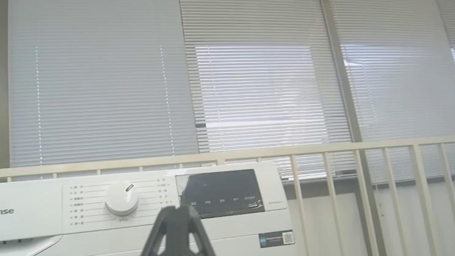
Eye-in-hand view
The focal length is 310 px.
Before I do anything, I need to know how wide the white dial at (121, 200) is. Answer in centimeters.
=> About 5.1 centimeters.
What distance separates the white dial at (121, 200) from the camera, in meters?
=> About 0.476 meters.
